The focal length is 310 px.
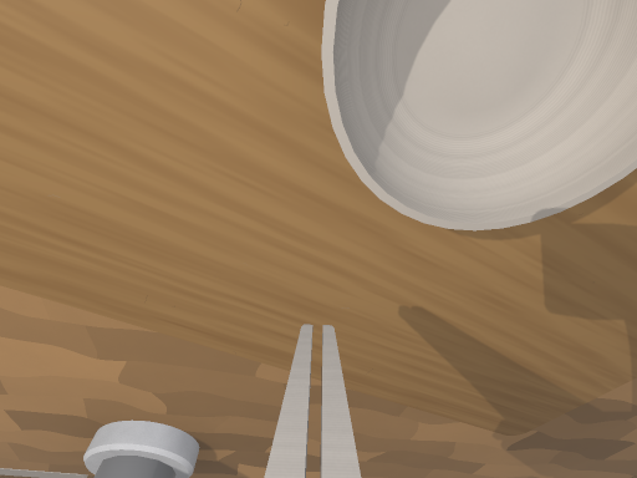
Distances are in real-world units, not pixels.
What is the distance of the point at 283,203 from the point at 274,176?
0.045ft

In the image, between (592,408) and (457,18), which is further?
(592,408)

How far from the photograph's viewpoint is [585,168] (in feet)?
0.34

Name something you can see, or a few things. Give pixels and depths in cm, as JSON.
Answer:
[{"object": "bowl", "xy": [483, 103], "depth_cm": 11.2}]

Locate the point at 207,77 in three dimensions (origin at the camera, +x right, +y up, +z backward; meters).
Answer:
(-0.040, 0.058, -0.110)

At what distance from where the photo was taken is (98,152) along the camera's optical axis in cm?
12.5

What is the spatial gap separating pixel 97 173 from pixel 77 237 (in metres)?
0.04

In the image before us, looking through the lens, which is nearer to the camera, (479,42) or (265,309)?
(479,42)

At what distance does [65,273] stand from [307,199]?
13.6 centimetres

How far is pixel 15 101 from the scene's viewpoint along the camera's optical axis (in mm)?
114

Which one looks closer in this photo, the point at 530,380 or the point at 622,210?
the point at 622,210

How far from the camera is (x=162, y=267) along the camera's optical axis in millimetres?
160

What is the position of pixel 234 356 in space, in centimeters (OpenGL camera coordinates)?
(-5.6, -7.9, -20.6)

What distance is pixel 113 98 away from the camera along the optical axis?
114mm

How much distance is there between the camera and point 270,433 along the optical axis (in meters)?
0.27

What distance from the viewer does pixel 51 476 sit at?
1198mm

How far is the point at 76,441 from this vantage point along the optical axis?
10.85 inches

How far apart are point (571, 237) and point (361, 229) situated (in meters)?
0.10
